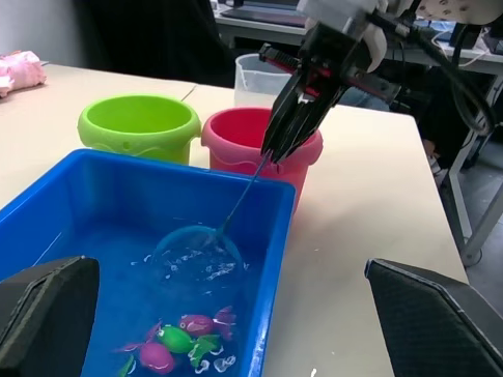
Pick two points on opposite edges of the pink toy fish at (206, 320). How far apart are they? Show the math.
Physical span ≈ 3.7 cm
Opposite edges: (182, 318), (233, 324)
Span in the image = √((233 − 182)² + (324 − 318)²) = 51 px
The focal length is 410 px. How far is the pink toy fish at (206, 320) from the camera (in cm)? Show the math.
Depth = focal length × physical span ÷ span in the image = 410 × 3.7 ÷ 51 = 29.7 cm
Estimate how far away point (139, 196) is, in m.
0.37
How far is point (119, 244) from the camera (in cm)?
36.8
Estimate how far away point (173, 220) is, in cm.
37.0
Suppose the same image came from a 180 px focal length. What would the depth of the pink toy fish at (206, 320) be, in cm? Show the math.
Depth = focal length × physical span ÷ span in the image = 180 × 3.7 ÷ 51 = 13.1 cm
